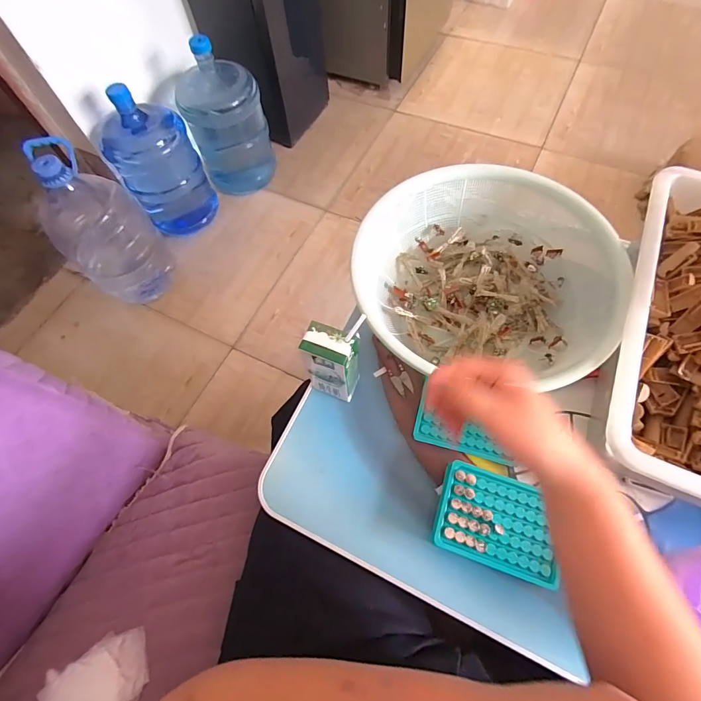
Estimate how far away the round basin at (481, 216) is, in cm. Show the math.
Edges: (350, 276), (632, 276)
Actual size ≈ 38.1 cm
Size in the image = 632 - 350 = 282 px
Focal length ≈ 380 px
Depth = focal length · actual size / size in the image = 380 · 38.1 / 282 = 51.3 cm
